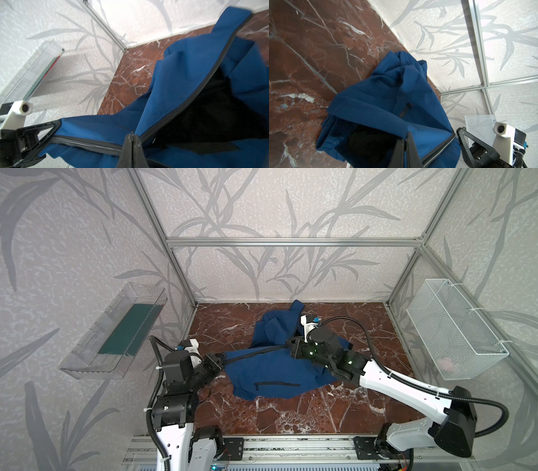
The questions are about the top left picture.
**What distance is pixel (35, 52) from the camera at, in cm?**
It's roughly 44.6 cm from the lens.

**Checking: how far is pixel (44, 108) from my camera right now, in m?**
About 0.488 m from the camera.

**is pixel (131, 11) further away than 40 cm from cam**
yes

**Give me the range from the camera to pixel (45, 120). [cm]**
About 49.4 cm.

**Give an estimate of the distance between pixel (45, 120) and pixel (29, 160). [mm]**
Just about 398 mm.

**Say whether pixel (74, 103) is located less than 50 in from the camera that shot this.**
yes

